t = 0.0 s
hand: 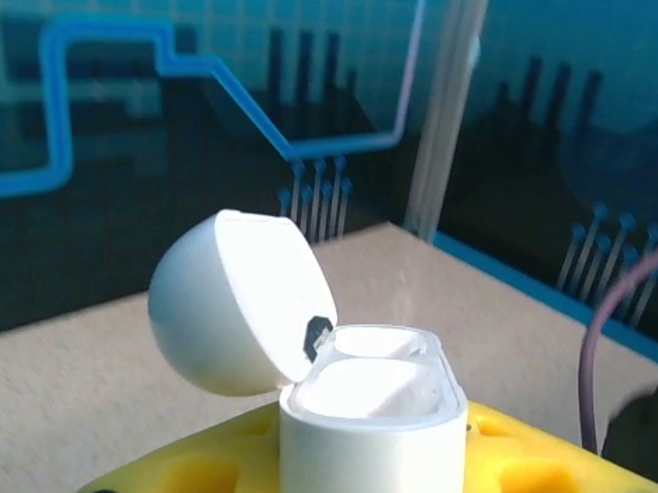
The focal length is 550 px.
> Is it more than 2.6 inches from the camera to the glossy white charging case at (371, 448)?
No
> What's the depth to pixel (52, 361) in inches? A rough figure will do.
21 inches
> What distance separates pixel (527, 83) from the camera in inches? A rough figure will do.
29 inches
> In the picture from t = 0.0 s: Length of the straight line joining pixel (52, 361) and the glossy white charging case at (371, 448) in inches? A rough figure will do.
21 inches
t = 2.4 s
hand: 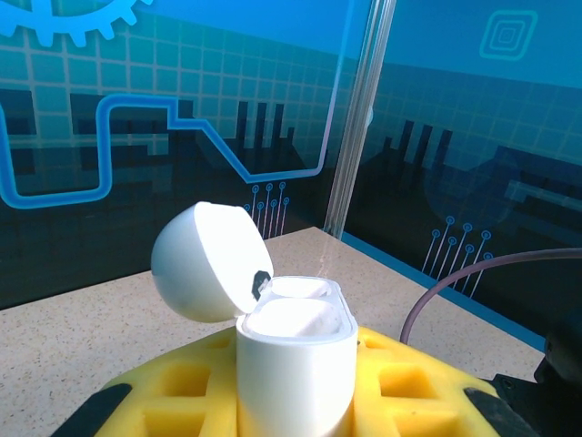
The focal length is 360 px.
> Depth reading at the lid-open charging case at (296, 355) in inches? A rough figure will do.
2 inches
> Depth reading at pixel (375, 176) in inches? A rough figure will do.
33 inches
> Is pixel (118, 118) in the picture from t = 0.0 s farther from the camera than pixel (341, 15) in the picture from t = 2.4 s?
No
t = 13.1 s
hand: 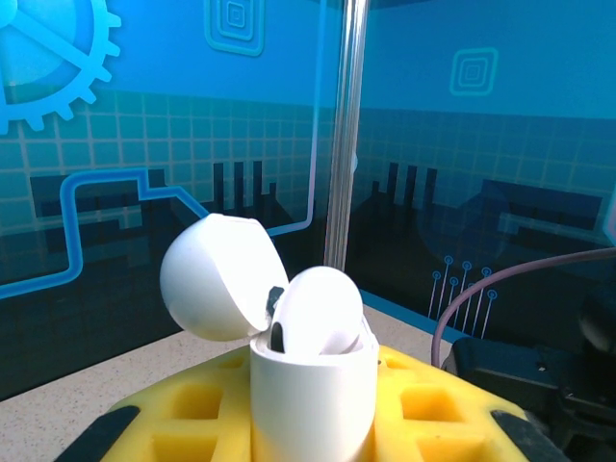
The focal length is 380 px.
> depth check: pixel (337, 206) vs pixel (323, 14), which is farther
Pixel (337, 206)
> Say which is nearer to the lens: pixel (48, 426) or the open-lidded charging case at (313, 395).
The open-lidded charging case at (313, 395)
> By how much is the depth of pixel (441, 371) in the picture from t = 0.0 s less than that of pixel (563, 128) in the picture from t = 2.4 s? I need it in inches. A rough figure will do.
19 inches
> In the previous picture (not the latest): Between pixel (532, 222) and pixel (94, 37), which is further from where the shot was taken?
Pixel (532, 222)
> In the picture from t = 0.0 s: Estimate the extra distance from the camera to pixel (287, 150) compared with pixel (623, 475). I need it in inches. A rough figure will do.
25 inches
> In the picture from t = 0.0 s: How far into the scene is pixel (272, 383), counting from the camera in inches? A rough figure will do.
3 inches
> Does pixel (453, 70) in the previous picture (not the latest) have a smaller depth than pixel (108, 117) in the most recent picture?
No
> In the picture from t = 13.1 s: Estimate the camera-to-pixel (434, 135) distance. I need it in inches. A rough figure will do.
28 inches
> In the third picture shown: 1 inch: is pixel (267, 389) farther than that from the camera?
Yes
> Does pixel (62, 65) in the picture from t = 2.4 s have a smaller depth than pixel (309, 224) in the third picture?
Yes
